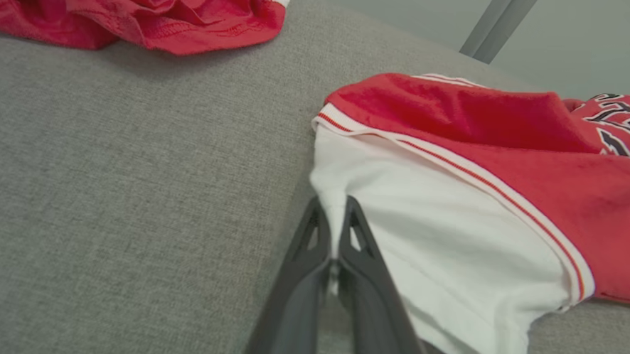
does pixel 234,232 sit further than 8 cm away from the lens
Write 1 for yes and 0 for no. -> 1
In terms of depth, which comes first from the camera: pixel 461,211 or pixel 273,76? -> pixel 461,211
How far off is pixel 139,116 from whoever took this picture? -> 16.7 cm
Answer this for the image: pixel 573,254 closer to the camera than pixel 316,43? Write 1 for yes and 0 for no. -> 1
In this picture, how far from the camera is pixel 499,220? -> 15.5 cm
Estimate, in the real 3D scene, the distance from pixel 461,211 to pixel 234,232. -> 10.0 cm
